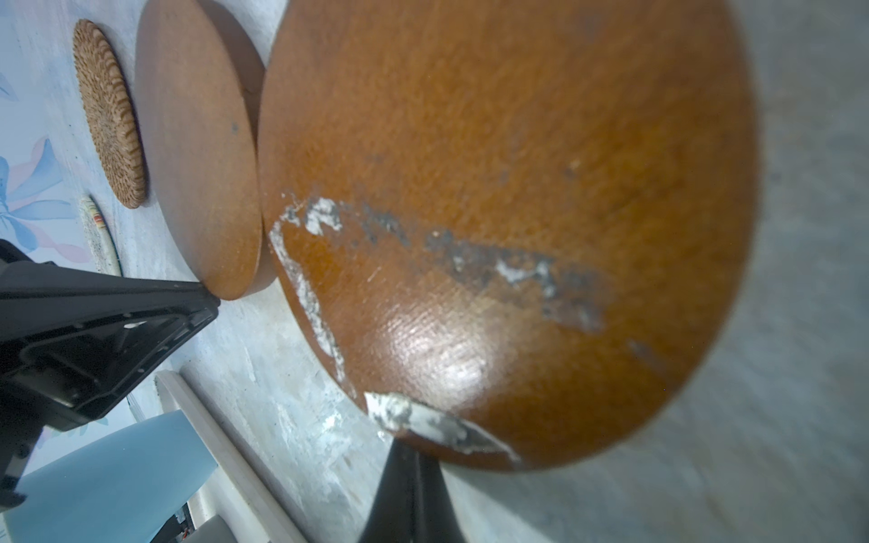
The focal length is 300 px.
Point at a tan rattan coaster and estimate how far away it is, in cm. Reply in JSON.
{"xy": [107, 111], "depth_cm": 19.8}
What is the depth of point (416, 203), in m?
0.06
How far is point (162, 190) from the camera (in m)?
0.15
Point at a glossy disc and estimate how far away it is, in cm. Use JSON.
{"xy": [508, 211], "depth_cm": 5.0}
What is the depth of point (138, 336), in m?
0.16
